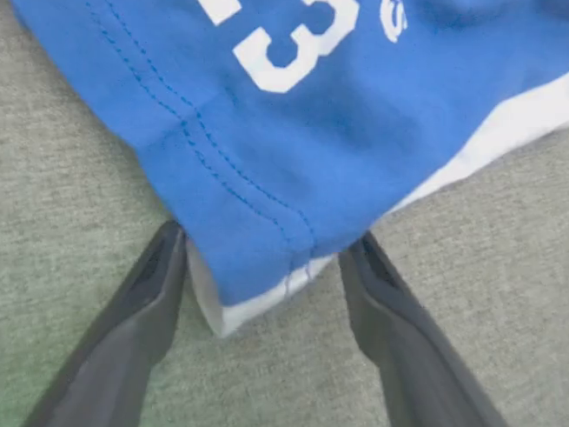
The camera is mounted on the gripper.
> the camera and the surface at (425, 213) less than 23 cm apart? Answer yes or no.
Yes.
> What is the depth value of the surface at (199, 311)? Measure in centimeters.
About 9.6 cm.
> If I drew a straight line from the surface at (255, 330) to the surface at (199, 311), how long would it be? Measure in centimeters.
About 1.4 cm.
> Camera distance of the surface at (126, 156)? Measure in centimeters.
About 9.8 cm.
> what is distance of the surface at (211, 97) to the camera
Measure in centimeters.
About 10.0 cm.
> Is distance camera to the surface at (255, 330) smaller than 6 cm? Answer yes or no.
No.
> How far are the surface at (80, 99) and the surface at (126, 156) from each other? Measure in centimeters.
About 1.8 cm.
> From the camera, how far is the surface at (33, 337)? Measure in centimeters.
About 8.3 cm.
